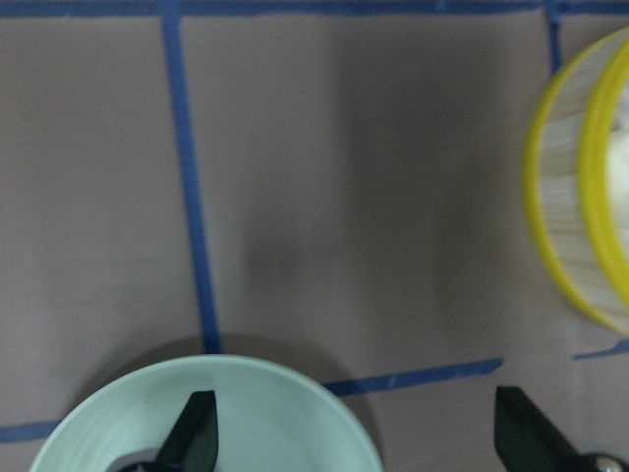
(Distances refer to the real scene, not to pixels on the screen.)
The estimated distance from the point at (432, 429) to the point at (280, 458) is 0.104 metres.
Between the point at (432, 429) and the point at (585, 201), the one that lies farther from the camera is the point at (432, 429).
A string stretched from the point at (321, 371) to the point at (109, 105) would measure 0.204 metres.
